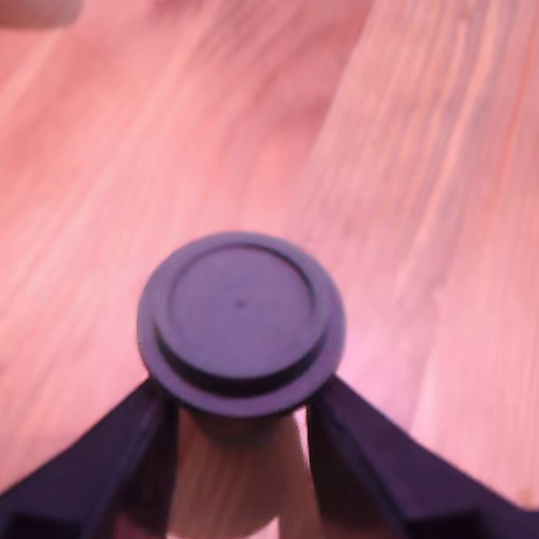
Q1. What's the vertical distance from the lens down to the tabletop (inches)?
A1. 5.8

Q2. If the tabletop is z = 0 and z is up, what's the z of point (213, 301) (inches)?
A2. 1.8

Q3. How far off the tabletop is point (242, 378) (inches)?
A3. 1.9

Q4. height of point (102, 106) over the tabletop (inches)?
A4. 0.0

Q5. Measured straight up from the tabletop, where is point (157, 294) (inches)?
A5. 1.8

